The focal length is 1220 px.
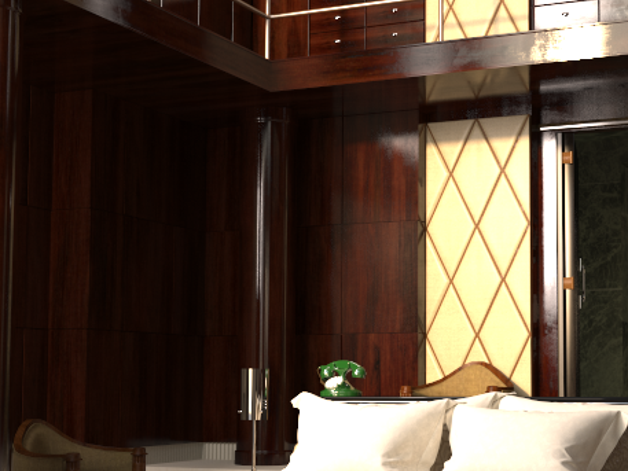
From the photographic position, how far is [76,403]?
20.3 ft

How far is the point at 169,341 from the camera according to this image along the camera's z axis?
6.82 m

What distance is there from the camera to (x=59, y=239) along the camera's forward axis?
6349 millimetres

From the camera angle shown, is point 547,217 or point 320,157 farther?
point 320,157

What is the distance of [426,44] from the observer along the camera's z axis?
5958 millimetres

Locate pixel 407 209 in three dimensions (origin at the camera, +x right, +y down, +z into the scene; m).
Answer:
(0.51, -0.14, 6.62)

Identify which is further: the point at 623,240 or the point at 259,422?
the point at 623,240

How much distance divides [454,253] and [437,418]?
311 centimetres

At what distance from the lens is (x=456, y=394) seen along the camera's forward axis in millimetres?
6289

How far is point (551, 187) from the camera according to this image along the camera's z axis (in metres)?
6.48

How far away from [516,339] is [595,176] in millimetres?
1954

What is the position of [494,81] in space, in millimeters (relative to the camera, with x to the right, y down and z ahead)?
(893, -764, 6023)

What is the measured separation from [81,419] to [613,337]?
3.44 m

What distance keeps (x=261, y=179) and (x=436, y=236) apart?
0.99 m

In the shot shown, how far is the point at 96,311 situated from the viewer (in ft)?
20.6

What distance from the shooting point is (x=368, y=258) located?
6691mm

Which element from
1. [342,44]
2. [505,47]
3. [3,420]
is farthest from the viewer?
[342,44]

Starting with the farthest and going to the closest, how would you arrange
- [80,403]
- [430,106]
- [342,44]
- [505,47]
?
[342,44]
[430,106]
[80,403]
[505,47]

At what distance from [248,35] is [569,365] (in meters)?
2.76

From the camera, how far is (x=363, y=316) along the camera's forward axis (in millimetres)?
6668

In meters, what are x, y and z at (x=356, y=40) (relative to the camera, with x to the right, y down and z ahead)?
(0.25, -1.12, 7.06)

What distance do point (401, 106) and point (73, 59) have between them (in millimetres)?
1769

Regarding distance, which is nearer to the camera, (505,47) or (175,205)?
(505,47)
